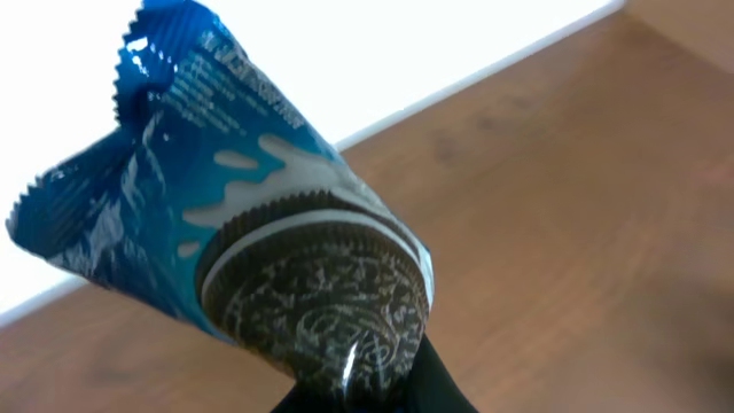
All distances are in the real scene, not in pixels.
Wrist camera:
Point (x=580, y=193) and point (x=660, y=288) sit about 13.4 centimeters from each other.
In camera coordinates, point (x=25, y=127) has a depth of 25.0 centimeters.
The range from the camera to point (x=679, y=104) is 55.7 centimeters.
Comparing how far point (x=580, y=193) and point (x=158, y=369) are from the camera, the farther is point (x=580, y=193).
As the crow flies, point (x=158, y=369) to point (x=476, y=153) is 42.6 centimeters.
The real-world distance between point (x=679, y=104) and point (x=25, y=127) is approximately 77.2 centimeters.
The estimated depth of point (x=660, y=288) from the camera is 40.6 centimeters.
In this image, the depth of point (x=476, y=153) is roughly 48.5 centimeters.
